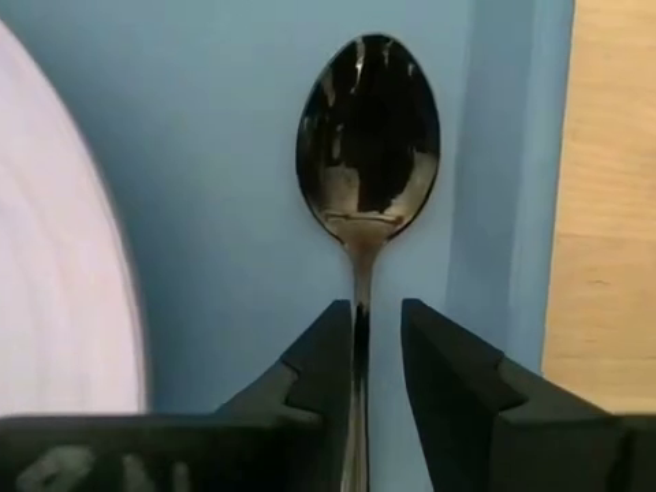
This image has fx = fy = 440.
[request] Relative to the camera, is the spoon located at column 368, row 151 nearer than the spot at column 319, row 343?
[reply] No
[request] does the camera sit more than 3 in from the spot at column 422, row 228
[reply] Yes
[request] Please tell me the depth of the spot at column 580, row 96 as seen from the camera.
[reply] Somewhere near 0.139 m.
